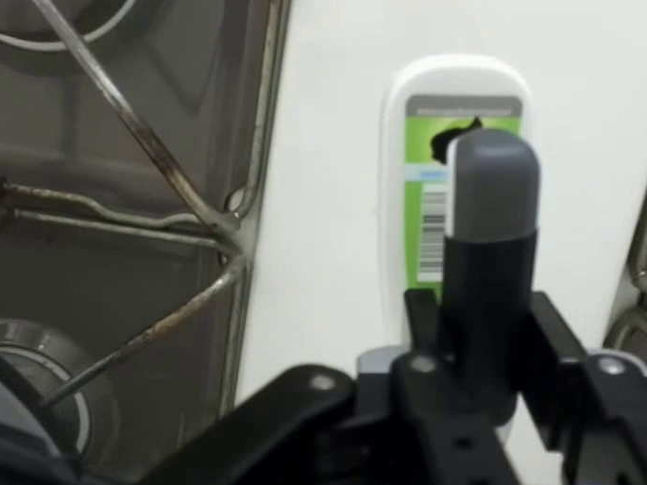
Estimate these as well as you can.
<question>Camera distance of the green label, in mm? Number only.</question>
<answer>187</answer>
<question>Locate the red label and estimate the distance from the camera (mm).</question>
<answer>Not in the image.</answer>
